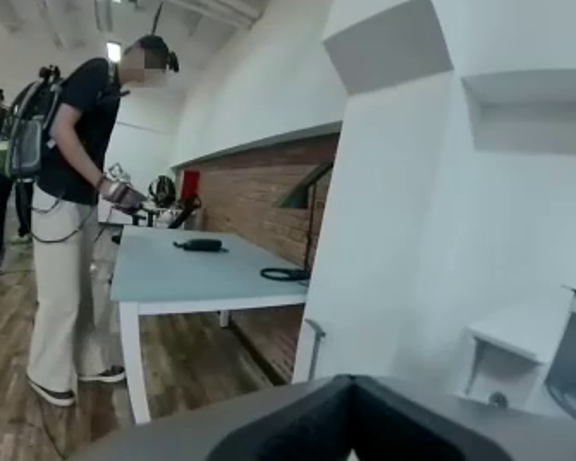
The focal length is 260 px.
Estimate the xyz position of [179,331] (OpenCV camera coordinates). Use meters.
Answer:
(-0.863, 0.757, 1.944)

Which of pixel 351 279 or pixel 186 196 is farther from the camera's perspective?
pixel 186 196

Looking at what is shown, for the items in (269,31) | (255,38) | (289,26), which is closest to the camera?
(289,26)

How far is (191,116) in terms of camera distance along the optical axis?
3.811 meters

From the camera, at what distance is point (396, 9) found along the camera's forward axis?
52.2 centimetres

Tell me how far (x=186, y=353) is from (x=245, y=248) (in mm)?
830

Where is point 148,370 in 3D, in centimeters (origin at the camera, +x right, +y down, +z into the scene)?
(-88.7, 82.2, 144.2)

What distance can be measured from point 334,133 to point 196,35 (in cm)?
318.0

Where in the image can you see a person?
[76, 203]

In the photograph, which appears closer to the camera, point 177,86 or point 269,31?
point 269,31

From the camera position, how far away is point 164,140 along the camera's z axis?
478.6cm

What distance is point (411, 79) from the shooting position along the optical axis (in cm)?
63.7

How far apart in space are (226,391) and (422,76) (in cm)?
167.0

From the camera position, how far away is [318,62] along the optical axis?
3.830 feet

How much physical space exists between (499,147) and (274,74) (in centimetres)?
144.5

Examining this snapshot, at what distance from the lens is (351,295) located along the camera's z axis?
730 millimetres

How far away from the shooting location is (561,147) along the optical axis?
41.2 cm

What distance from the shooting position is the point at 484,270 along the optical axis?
562 mm
